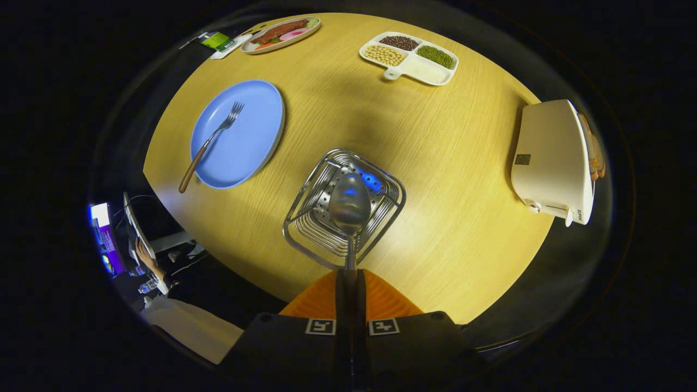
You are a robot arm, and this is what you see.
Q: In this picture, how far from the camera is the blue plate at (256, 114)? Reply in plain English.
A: Approximately 218 millimeters.
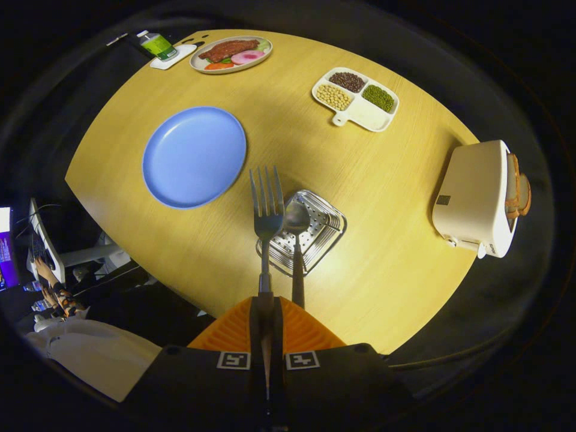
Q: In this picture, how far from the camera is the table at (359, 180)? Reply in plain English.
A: Approximately 308 millimeters.
